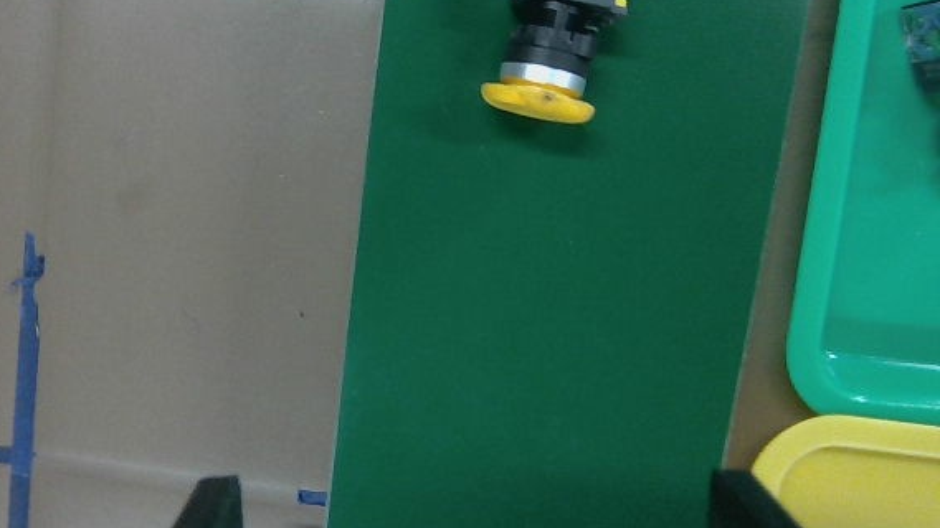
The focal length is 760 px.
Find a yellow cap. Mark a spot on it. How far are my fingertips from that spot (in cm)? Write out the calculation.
Where the fingertips would meet: pixel (472, 496), depth ≈ 16.0 cm
Yellow cap: pixel (522, 98), depth ≈ 25.9 cm
Forward = object depth - fingertip depth = 25.9 - 16.0 = 9.9 cm
Right of the fingertips ≈ 2.4 cm
Down from the fingertips ≈ -9.8 cm
Total distance = √(forward² + right² + down²) = √(9.9² + 2.4² + (-9.8)²) = 14.1 cm
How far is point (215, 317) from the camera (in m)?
0.36
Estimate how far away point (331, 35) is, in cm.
34.3
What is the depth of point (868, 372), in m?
0.34
